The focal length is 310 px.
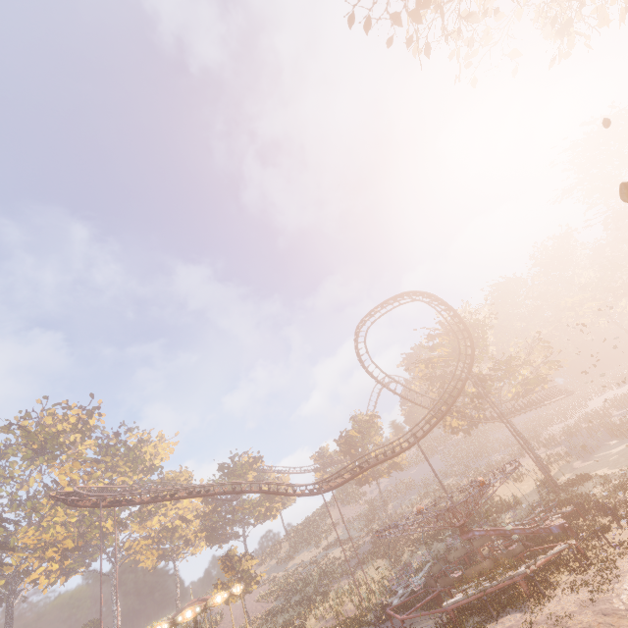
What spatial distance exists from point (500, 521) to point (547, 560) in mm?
16684

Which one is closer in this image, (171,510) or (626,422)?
(626,422)

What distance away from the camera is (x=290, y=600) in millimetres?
36406

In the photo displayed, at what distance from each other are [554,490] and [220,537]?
5367 centimetres

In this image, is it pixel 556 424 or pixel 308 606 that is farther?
pixel 556 424

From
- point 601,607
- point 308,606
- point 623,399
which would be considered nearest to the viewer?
point 601,607

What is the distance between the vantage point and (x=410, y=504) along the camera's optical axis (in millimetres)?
47438

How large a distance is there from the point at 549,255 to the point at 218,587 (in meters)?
73.0

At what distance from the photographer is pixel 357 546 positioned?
144 feet

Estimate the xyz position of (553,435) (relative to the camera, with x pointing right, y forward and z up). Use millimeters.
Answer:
(32855, 43000, -16595)

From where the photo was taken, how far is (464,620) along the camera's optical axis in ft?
40.9

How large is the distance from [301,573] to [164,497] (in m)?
23.5

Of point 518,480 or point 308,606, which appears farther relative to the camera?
point 518,480

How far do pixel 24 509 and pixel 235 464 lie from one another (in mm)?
29672

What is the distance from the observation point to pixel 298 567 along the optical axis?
48875mm

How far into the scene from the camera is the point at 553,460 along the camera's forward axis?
36.4 metres

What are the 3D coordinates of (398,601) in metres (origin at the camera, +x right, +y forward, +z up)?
(4.75, 17.58, -16.07)

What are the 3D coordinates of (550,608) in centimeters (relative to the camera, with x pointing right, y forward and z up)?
(805, 1066, -1001)

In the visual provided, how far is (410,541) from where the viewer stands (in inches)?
1334

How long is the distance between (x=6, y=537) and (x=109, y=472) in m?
13.8

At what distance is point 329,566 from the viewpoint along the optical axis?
136 ft

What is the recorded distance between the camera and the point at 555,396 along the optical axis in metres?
41.7

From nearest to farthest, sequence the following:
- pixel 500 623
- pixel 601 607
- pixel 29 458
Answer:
pixel 601 607, pixel 500 623, pixel 29 458
